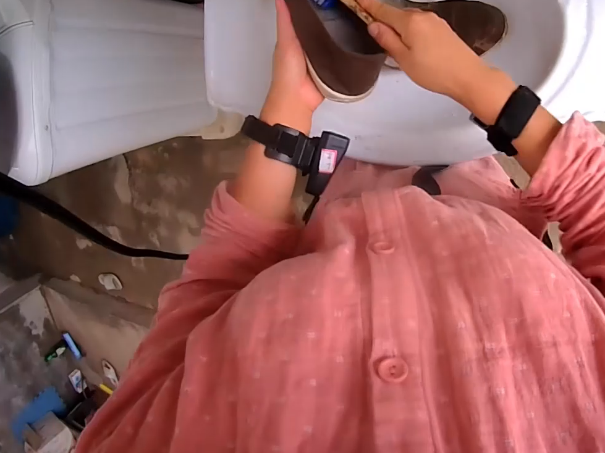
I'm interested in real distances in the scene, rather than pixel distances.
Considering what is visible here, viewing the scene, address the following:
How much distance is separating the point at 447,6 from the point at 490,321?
506 millimetres

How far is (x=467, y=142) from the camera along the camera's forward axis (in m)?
0.465

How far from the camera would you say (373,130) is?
0.489 metres

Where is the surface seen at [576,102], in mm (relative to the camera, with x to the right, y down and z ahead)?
(345, -153, 372)

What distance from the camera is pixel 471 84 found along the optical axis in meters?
0.282

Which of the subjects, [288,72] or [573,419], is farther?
[288,72]

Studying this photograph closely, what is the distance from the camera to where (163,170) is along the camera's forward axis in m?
1.563

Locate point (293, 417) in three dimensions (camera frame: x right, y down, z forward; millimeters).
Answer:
(-9, 95, 173)

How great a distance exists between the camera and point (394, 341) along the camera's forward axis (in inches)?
7.55

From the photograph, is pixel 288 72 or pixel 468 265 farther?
pixel 288 72

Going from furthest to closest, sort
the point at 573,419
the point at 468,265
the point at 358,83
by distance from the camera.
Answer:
the point at 358,83 → the point at 468,265 → the point at 573,419

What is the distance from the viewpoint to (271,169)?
37.4cm

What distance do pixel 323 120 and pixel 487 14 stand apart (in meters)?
0.292

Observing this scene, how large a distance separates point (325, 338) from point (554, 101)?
0.412 meters

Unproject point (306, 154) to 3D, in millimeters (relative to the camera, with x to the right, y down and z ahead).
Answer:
(3, -74, 391)

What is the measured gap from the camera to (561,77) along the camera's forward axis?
1.209 feet

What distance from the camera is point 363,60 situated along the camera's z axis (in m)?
0.333

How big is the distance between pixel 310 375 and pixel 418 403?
0.191ft

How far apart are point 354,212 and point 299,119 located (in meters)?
0.138

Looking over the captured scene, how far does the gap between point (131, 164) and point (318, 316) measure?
1.629 metres

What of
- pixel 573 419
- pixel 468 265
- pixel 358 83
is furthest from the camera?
pixel 358 83

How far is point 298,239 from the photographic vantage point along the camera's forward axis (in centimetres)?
39.7
